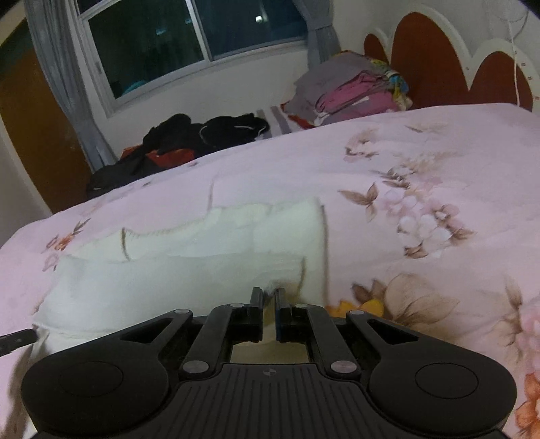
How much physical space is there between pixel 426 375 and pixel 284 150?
1.283 feet

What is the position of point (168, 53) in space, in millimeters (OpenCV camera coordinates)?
(-729, -1294, 1364)

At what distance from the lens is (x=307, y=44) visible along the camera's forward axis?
4.651ft

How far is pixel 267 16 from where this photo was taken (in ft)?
4.18

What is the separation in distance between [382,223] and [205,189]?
9.79 inches

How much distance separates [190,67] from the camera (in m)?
1.44

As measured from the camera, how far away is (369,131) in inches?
15.17

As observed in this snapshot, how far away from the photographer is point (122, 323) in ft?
0.70

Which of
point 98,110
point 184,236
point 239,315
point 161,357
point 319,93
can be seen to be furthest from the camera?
point 98,110

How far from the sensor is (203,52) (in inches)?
55.16

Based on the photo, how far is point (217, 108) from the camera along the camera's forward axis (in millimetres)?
1641

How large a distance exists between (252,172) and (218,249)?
156mm

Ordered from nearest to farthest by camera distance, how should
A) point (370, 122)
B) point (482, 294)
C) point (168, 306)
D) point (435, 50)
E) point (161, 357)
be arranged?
1. point (161, 357)
2. point (482, 294)
3. point (168, 306)
4. point (370, 122)
5. point (435, 50)

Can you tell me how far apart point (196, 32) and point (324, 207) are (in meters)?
1.80

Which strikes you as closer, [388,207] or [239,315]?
[239,315]

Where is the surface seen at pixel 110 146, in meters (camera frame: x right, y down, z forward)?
(-1.277, -0.696, 1.640)

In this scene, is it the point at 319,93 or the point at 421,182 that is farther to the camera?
the point at 319,93

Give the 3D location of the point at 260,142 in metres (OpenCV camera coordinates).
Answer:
(-0.017, -0.169, 0.447)

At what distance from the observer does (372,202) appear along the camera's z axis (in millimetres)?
272

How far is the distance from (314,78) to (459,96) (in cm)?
84.0

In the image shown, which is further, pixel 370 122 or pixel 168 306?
pixel 370 122

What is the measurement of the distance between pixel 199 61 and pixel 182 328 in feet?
6.25

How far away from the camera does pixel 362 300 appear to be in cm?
18.9
